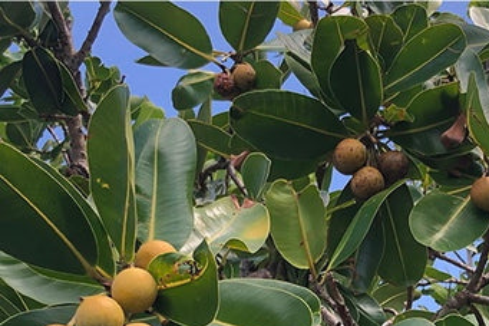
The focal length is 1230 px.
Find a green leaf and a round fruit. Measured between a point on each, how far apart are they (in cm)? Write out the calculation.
Green leaf: at (260, 325), depth: about 91.7 cm
Round fruit: at (99, 318), depth: about 84.7 cm
Gap in the image plane: about 10.6 cm
Depth gap = 91.7 - 84.7 = 7.0 cm
Straight-line distance = sqrt(gap in the image plane^2 + depth gap^2) = sqrt(10.6^2 + 7.0^2) = 12.7 cm
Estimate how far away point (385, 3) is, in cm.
150.5
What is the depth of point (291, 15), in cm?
160.3
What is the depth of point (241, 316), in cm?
92.3
